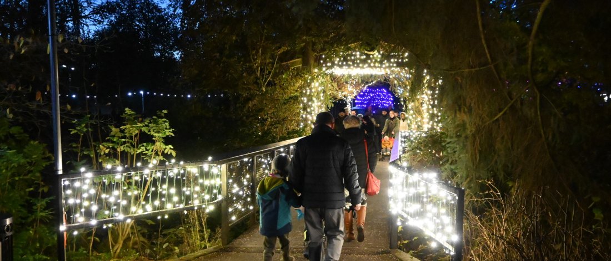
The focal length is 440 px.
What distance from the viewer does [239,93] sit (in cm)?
1433

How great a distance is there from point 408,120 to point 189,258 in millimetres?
9458

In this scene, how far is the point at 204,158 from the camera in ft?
41.3

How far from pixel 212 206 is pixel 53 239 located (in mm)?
1975

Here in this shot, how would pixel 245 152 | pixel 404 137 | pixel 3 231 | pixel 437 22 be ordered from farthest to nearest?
pixel 404 137 > pixel 245 152 > pixel 437 22 > pixel 3 231

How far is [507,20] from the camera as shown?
4.80 m

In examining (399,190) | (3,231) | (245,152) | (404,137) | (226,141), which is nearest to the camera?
(3,231)

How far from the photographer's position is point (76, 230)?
5.57 meters

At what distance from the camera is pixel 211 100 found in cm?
1510

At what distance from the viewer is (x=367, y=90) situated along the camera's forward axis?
89.9ft

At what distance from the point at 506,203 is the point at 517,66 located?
58.0 inches

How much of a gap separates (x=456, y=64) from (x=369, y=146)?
244 centimetres

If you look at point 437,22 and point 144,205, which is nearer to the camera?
point 437,22

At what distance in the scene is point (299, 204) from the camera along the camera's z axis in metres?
4.75

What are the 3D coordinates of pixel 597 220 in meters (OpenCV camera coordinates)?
(3.08, 0.96, 4.69)

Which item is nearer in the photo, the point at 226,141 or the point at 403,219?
the point at 403,219

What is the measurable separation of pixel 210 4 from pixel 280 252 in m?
7.96

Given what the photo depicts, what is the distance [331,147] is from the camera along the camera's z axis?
4.54 meters

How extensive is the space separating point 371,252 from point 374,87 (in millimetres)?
22239

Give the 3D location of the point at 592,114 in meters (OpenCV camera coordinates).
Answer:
(3.00, -0.16, 4.64)

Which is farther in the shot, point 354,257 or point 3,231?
point 354,257

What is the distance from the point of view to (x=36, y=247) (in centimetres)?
534

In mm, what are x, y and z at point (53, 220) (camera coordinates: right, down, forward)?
(-3555, 1278, 6270)
